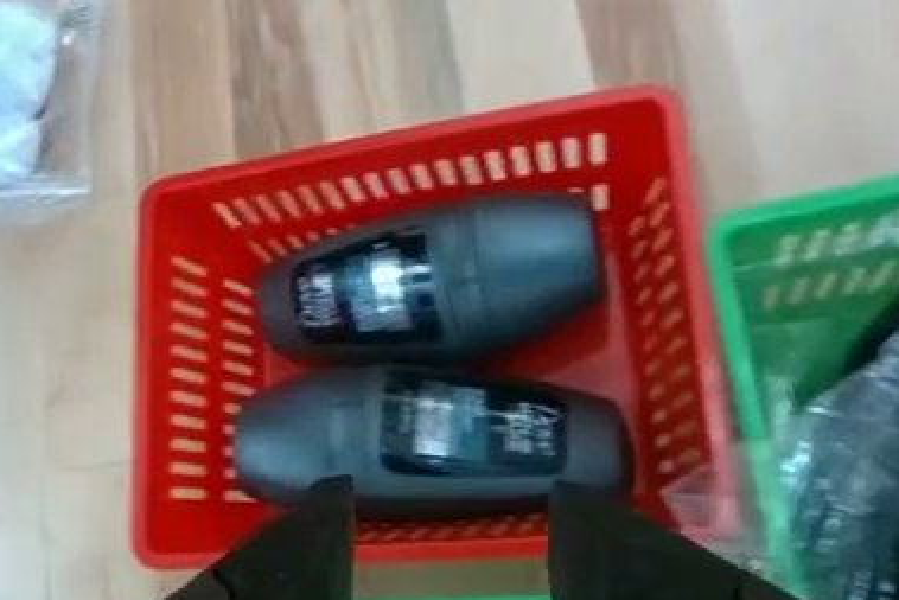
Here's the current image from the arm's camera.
Input: Sideways and up-down adjustment to point the claw at the green basket at pixel column 817, row 254 (cm)?
Output: 9.4 centimeters right, 1.8 centimeters up
Input: Report fingertip-to-red basket at pixel column 231, row 216 range. In cm, please.
Output: 15.8 centimeters
Input: After going 5 centimeters forward, am I still short of the green basket at pixel column 817, row 254?
Output: yep
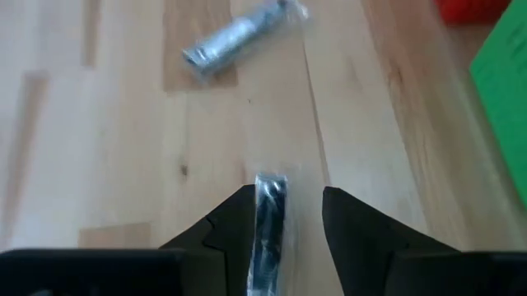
Input: Sideways and up-down adjustment to point the claw at the green basket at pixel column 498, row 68 (cm)?
Output: 10.6 centimeters right, 4.7 centimeters up
Input: After going 10 centimeters forward, am I still short of the green basket?
Output: nope
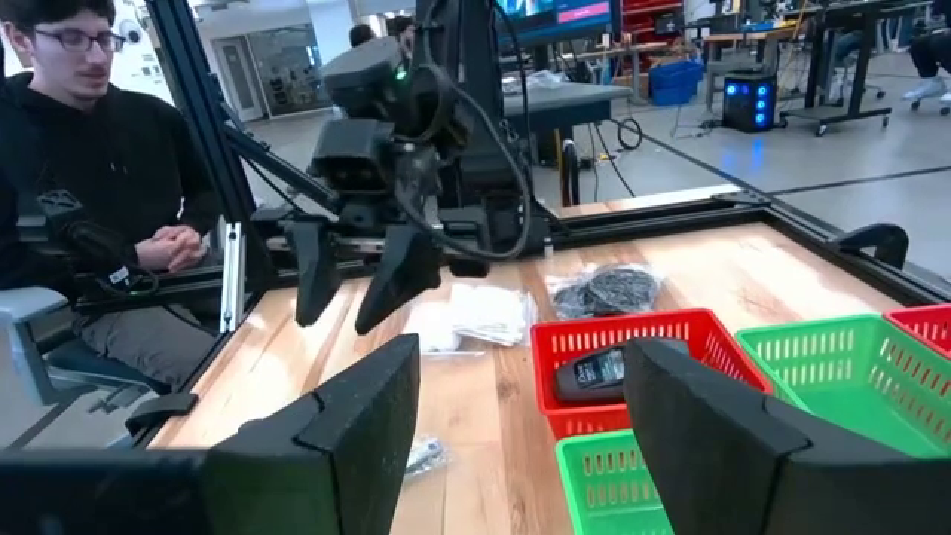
Input: Sideways and up-down adjustment to point the claw at the green basket at pixel column 847, row 369 (cm)?
Output: 28.2 centimeters right, 15.1 centimeters down
Input: After going 30 centimeters forward, am I still short of the green basket at pixel column 847, row 369?
Output: nope
